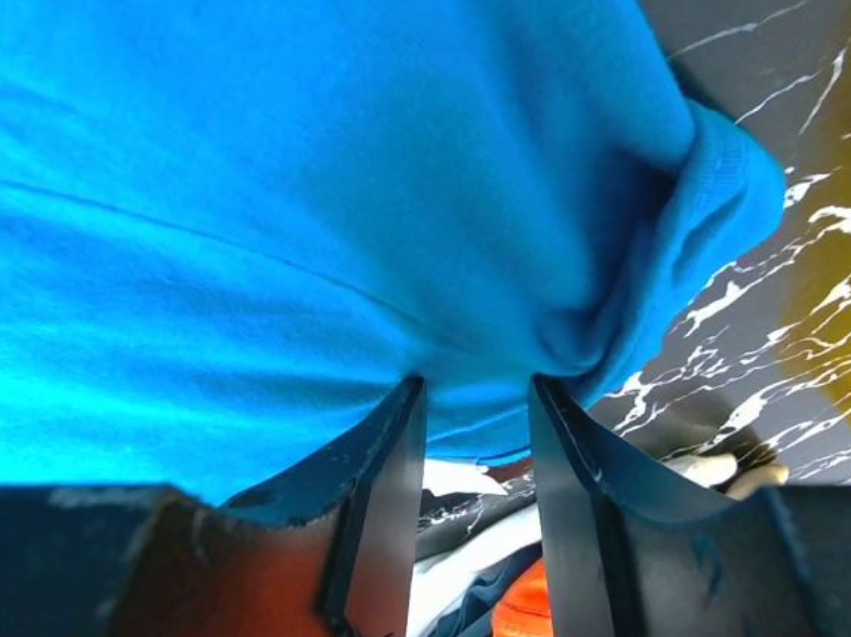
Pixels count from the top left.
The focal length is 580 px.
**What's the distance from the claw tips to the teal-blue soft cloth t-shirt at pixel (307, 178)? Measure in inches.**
2.8in

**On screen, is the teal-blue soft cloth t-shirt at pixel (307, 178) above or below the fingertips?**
above

